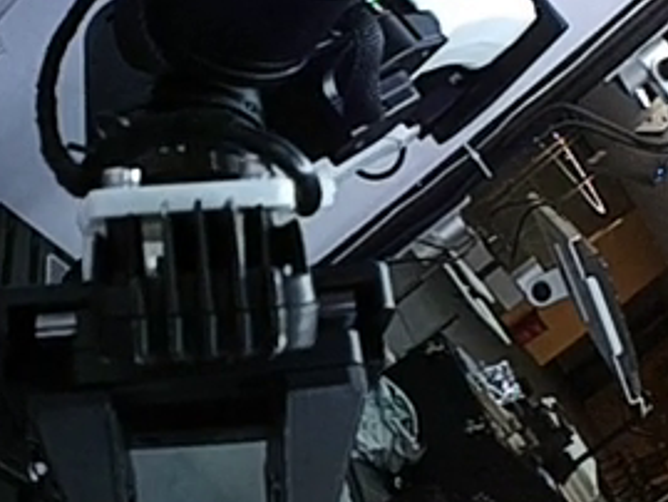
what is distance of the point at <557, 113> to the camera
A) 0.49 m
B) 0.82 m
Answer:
B)
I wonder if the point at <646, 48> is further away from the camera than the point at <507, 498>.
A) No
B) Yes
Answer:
A)
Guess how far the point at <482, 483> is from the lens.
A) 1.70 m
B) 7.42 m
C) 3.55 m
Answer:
C)
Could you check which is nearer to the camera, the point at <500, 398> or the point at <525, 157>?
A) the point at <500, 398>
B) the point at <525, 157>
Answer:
B)
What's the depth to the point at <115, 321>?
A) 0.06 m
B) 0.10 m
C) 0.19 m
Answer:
C)
